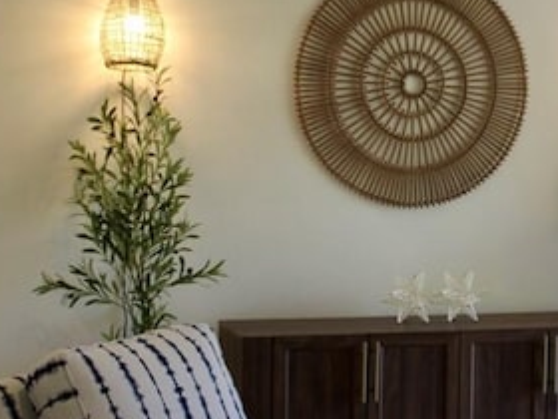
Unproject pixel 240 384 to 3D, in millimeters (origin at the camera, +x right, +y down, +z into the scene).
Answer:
(-122, 558, 3990)

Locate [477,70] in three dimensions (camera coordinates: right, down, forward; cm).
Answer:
(74, -52, 455)

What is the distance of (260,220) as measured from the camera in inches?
174

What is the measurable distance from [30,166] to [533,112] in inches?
72.2

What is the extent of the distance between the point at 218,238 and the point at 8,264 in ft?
2.30

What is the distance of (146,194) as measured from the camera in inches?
160

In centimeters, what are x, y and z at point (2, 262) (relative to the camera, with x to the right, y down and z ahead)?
(-92, 18, 425)

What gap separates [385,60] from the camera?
4.48 meters

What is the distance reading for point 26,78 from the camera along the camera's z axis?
4.25 m

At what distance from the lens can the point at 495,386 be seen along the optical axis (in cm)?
413

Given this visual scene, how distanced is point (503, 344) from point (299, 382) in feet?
2.33

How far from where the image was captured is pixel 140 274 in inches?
161

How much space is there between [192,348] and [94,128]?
1530mm

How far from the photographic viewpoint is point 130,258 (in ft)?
13.3

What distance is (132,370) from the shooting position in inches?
105

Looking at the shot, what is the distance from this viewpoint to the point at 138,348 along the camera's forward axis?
276 cm

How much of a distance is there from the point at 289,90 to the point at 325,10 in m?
0.31

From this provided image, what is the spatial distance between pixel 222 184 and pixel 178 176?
0.87 feet
